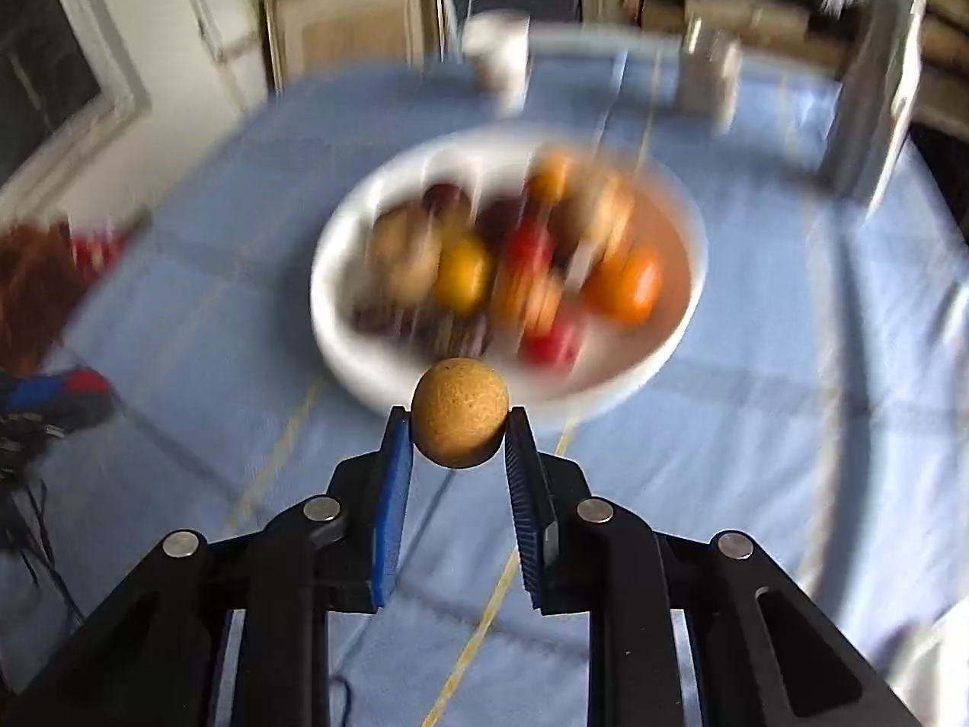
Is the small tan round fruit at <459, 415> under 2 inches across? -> yes
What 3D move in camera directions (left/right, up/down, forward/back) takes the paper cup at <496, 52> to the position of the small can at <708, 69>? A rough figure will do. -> right by 8 inches, down by 2 inches, back by 3 inches
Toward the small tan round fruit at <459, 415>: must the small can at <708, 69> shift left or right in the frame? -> left
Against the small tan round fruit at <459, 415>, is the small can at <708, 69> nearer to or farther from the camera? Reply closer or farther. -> farther
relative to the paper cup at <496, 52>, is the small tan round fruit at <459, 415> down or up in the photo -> down
